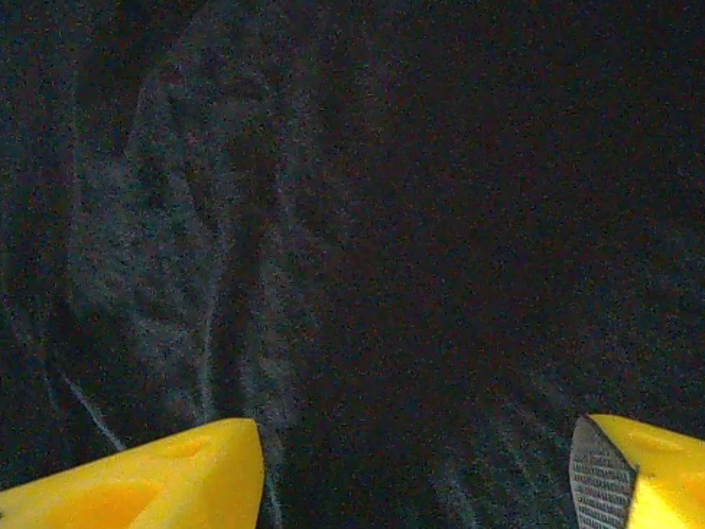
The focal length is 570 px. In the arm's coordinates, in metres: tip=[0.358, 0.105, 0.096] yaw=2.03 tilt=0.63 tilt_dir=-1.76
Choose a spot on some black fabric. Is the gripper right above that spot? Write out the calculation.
Black fabric: at (451, 172)
Going straight down, the gripper lands at: (562, 328)
Error right in the picture ~ -0.036 m
Error up in the picture ~ 0.045 m
Picture right, in the arm's axes = (cos(yaw), sin(yaw)) = (cos(2.03), sin(2.03)) = (-0.443, 0.896)
Picture up, in the arm's axes = (-sin(yaw), cos(yaw)) = (-0.896, -0.443)
Move = error right * picture right + error up * picture up = -0.036 * (-0.443, 0.896) + 0.045 * (-0.896, -0.443) = (-0.024, -0.052) m
Target = tip + move = (0.358, 0.105) + (-0.024, -0.052) = (0.334, 0.053) m
Distance to move = sqrt((-0.024)**2 + (-0.052)**2) = 0.057 m
Lined up (within 0.02 m)? 0.057 >= 0.02, so no
